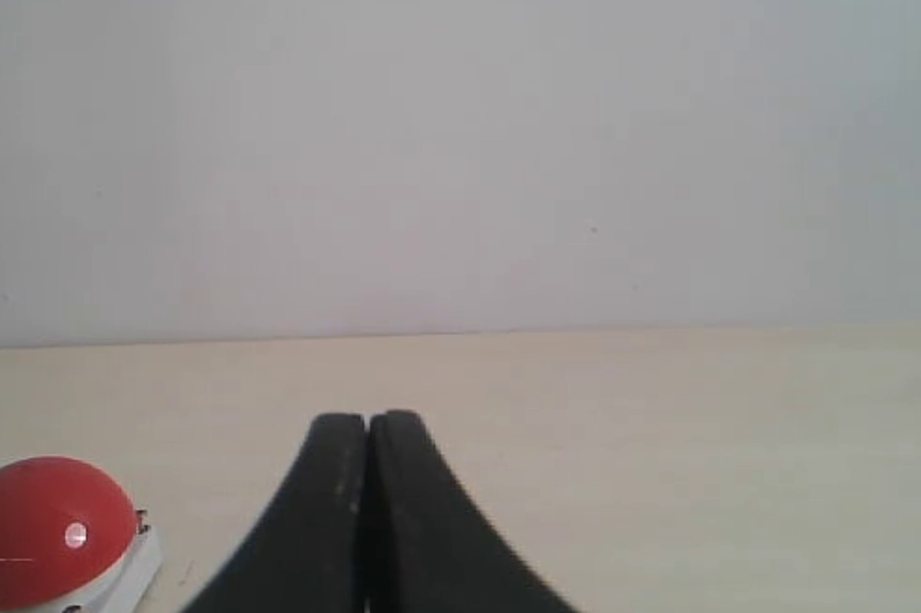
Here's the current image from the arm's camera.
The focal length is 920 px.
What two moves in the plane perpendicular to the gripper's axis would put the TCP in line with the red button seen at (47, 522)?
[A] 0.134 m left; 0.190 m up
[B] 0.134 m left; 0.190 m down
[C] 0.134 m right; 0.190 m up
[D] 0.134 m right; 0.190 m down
[B] 0.134 m left; 0.190 m down
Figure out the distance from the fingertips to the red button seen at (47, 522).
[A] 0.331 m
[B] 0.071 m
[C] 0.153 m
[A] 0.331 m
